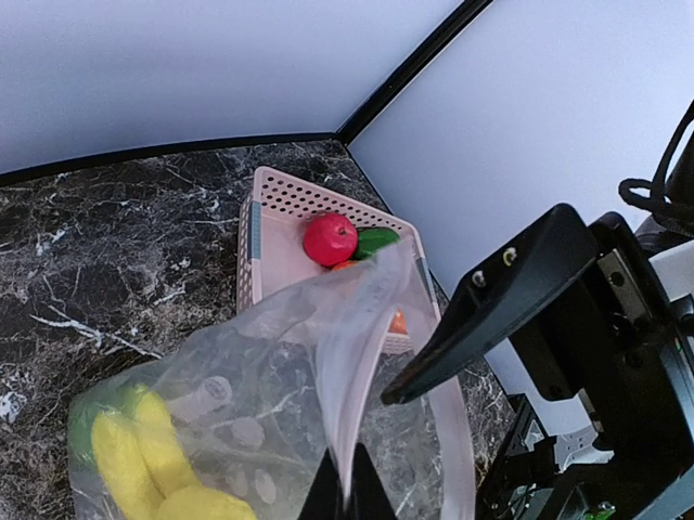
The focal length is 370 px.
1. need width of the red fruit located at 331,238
7.4 centimeters
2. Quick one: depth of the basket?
52.2 centimeters
